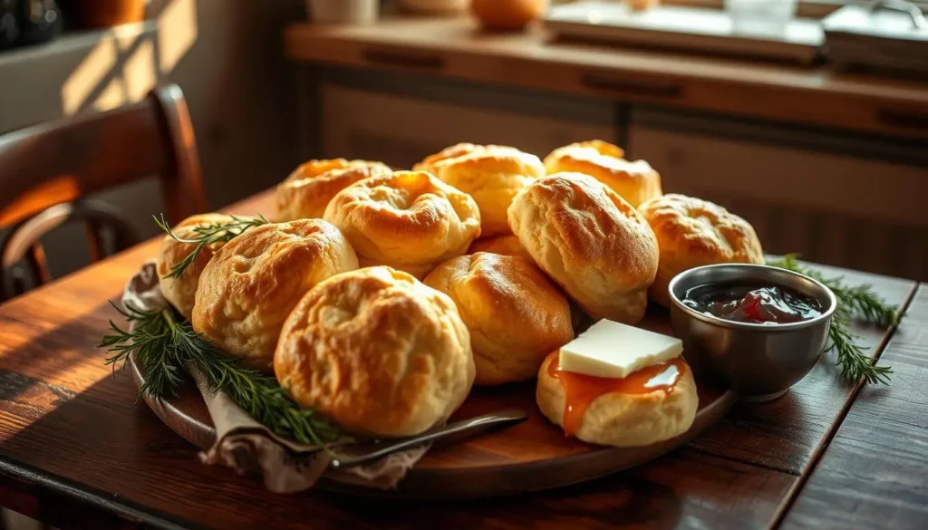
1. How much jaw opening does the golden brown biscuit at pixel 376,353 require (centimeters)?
8.3 cm.
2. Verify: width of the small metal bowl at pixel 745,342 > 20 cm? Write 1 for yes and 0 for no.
0
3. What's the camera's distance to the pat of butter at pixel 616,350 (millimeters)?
669 mm.
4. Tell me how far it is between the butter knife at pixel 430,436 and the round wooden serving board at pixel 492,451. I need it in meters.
0.028 m.
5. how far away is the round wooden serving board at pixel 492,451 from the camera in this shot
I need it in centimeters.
65.0 cm.
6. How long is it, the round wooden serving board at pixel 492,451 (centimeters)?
24.7 cm.
